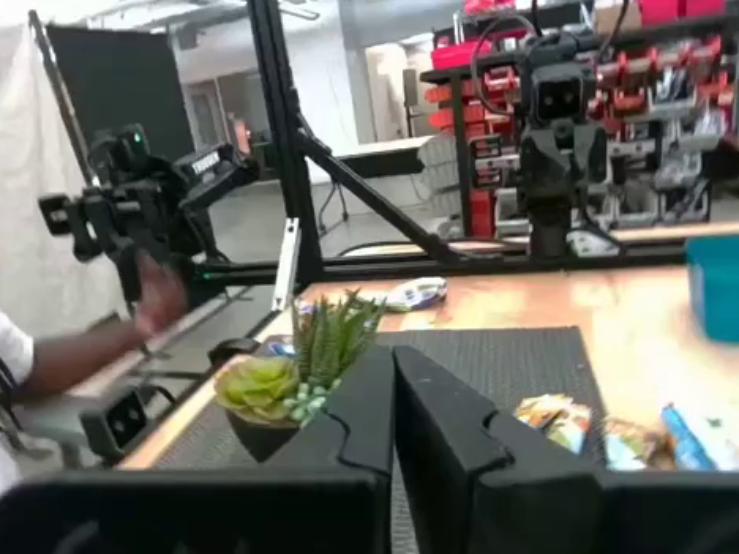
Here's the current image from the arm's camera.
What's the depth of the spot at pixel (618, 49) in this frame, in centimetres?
Close to 206.2 centimetres.
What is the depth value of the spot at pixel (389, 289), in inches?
29.0 inches or so.
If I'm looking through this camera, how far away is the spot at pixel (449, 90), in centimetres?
274.8 centimetres.
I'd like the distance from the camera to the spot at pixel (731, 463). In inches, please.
It's roughly 12.0 inches from the lens.
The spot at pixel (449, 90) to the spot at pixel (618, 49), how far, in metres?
~0.889 metres
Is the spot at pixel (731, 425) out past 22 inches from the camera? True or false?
False.
